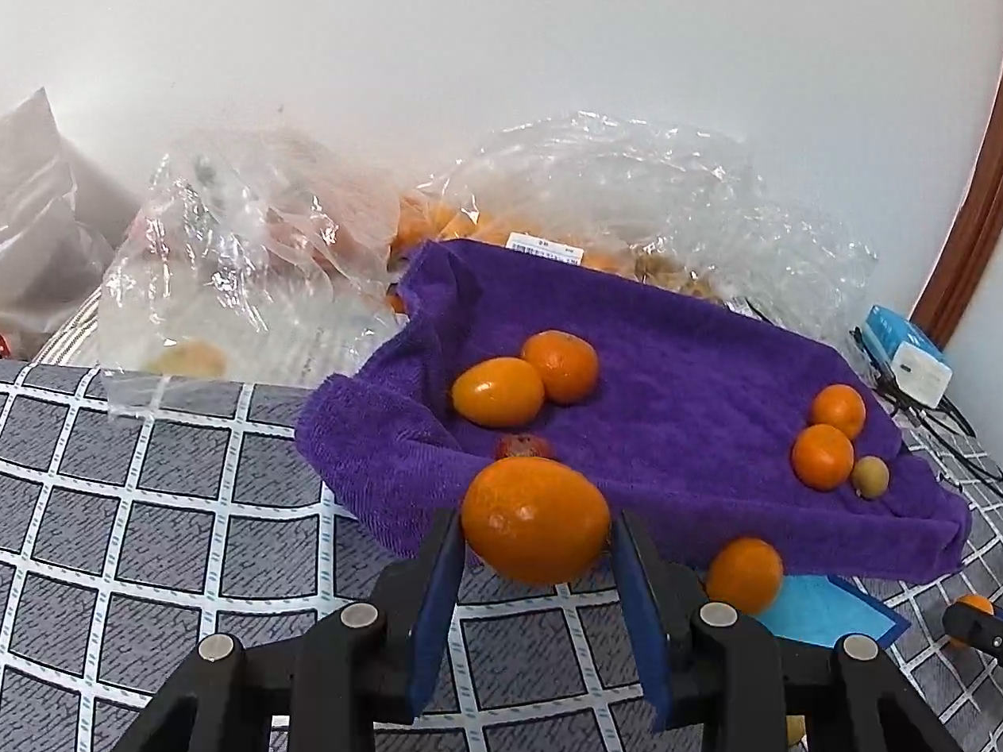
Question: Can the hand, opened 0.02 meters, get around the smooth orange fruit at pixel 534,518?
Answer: no

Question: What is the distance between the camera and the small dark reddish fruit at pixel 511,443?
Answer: 0.194 meters

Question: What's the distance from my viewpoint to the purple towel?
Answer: 0.267 meters

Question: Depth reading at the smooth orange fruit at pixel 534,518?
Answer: 0.106 meters

